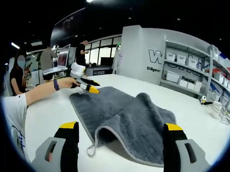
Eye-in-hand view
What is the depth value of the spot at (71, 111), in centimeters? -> 26.5 cm.
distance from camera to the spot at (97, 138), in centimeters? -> 15.1 cm.
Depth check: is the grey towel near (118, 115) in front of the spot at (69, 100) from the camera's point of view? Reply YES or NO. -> YES.
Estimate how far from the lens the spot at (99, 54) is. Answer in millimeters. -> 4448 mm.
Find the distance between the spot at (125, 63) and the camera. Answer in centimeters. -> 277.8 cm.
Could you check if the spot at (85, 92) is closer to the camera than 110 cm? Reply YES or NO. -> YES.
